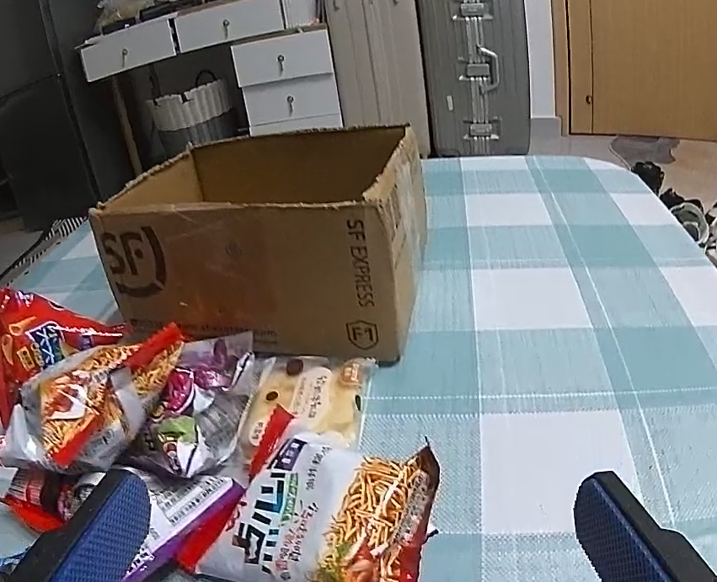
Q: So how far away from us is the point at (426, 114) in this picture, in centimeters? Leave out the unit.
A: 189.3
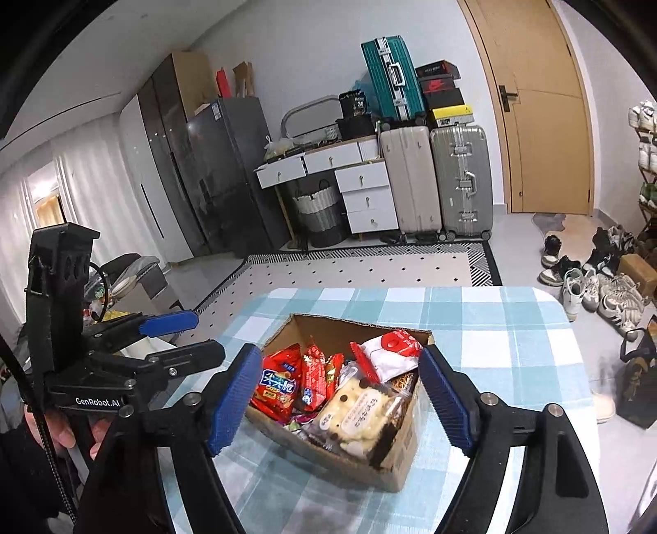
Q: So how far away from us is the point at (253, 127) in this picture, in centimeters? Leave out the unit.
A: 193.1
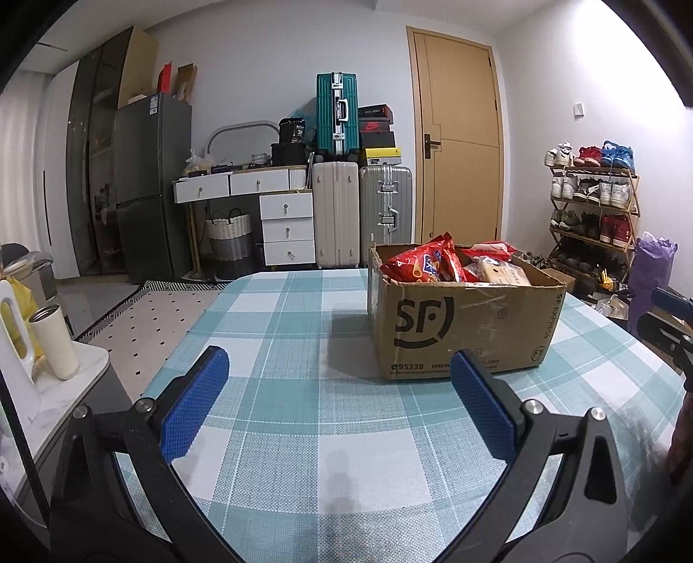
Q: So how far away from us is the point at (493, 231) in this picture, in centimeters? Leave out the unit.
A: 272.9
